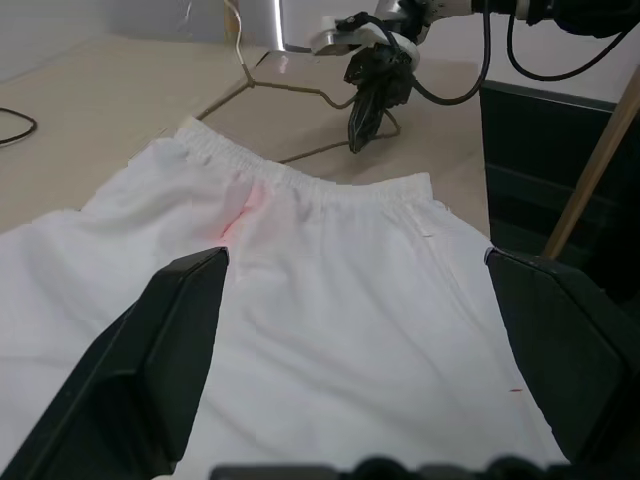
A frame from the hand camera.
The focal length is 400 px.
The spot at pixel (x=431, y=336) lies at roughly 28.1 cm from the camera.
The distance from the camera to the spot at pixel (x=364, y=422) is 23.7 cm.
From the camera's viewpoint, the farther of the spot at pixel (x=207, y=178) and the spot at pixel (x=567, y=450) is the spot at pixel (x=207, y=178).
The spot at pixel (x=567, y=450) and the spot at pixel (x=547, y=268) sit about 3.4 cm from each other.
